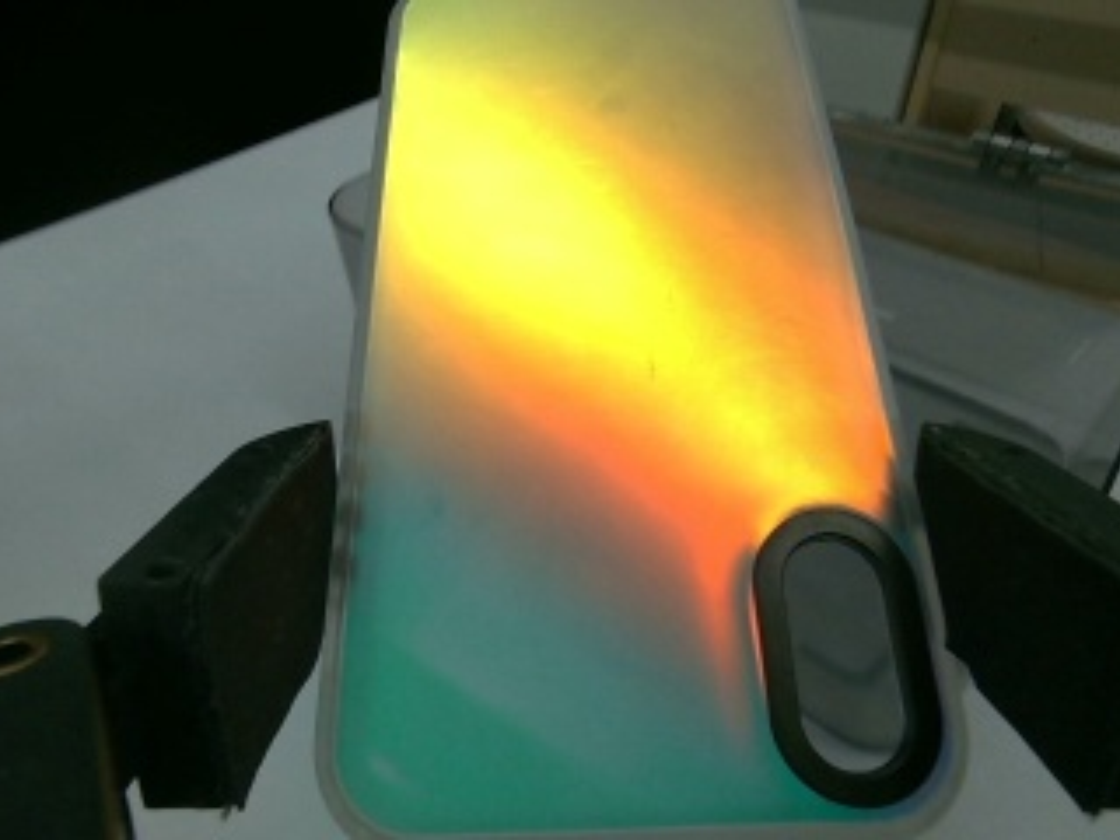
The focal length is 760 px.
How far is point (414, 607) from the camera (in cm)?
8.8
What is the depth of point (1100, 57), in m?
1.121
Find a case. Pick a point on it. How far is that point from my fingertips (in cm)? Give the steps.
Where the fingertips would meet: at (618, 463), depth ≈ 11.2 cm
Case: at (635, 659), depth ≈ 8.7 cm
Forward = object depth - fingertip depth = 8.7 - 11.2 = -2.5 cm
Right of the fingertips ≈ 0.0 cm
Down from the fingertips ≈ 2.1 cm
Total distance = √(forward² + right² + down²) = √((-2.5)² + 0.0² + 2.1²) = 3.3 cm
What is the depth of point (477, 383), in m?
0.098
